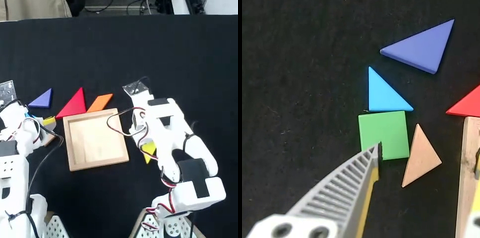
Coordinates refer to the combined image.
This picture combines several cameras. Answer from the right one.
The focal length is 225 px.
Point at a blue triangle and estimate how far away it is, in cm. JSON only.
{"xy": [383, 94], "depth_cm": 17.1}
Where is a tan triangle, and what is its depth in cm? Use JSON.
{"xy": [420, 156], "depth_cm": 16.8}
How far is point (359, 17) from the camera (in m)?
0.184
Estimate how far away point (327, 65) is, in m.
0.177
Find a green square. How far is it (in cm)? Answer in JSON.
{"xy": [383, 135], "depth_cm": 16.6}
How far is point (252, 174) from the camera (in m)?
0.164
